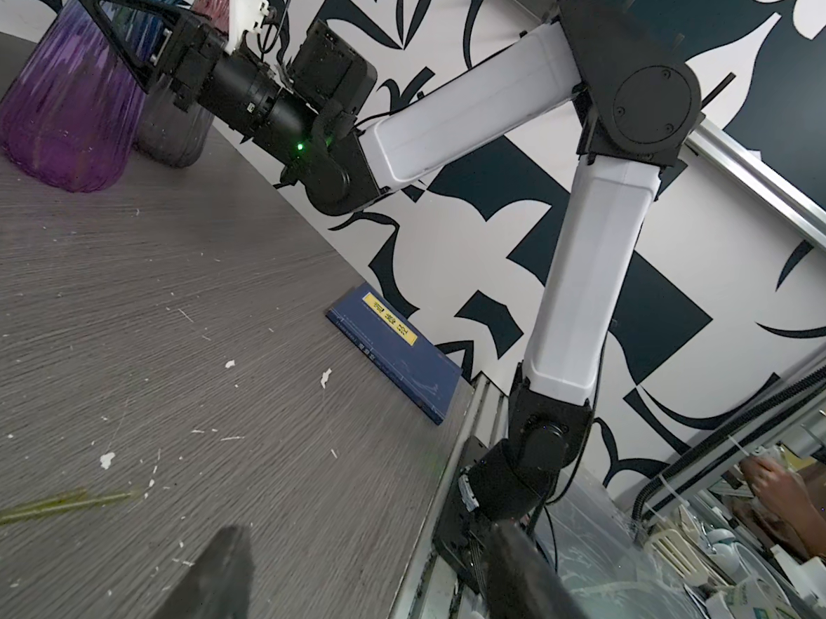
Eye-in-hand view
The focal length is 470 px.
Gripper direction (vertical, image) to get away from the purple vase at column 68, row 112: down.
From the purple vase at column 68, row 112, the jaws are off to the right as seen in the photo.
